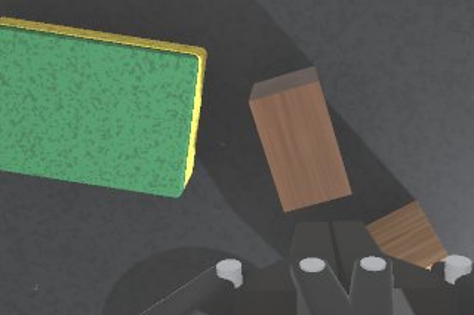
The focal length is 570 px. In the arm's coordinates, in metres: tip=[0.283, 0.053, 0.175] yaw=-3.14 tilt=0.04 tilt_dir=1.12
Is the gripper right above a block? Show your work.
Block: at (298, 139)
Going straight down, the gripper lands at: (312, 144)
Offset right in the image ≈ -0.005 m
Offset up in the image ≈ 0.002 m
Image right, in the arm's axes = (cos(yaw), sin(yaw)) = (cos(-3.14), sin(-3.14)) = (-1.000, -0.002)
Image up, in the arm's axes = (-sin(yaw), cos(yaw)) = (0.002, -1.000)
Move = offset right · image right + offset up · image up = -0.005 · (-1.000, -0.002) + 0.002 · (0.002, -1.000) = (0.005, -0.002) m
Goal = tip + move = (0.283, 0.053) + (0.005, -0.002) = (0.288, 0.051) m
Distance to move = √(0.005² + (-0.002)²) = 0.005 m
Lined up (within 0.02 m)? 0.005 < 0.02, so yes
